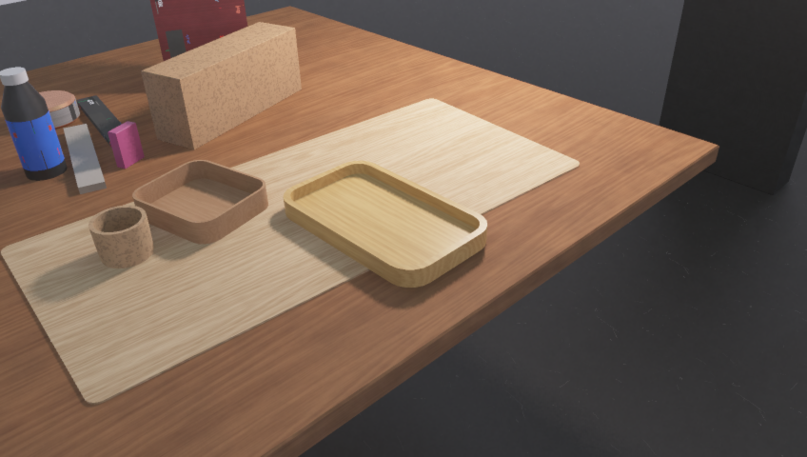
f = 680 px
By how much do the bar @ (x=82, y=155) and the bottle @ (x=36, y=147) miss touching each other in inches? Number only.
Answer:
0.3
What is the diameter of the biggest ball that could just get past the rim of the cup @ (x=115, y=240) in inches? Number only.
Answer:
2.0
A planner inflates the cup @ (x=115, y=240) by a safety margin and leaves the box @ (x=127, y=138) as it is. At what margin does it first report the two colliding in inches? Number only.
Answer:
7.4
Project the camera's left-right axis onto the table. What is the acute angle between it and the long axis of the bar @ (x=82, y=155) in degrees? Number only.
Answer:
62
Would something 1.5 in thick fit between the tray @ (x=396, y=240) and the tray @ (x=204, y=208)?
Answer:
No
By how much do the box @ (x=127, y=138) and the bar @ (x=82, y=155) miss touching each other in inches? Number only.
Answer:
0.8
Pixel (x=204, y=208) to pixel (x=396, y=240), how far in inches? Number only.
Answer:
9.9
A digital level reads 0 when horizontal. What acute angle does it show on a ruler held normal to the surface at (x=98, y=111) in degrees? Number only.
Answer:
90
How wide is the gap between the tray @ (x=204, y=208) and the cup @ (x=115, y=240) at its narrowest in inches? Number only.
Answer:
1.0
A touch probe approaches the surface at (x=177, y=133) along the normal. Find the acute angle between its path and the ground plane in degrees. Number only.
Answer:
0
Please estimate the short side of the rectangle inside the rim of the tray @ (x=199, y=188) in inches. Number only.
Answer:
4.3
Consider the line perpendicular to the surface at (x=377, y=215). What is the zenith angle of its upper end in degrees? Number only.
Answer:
0
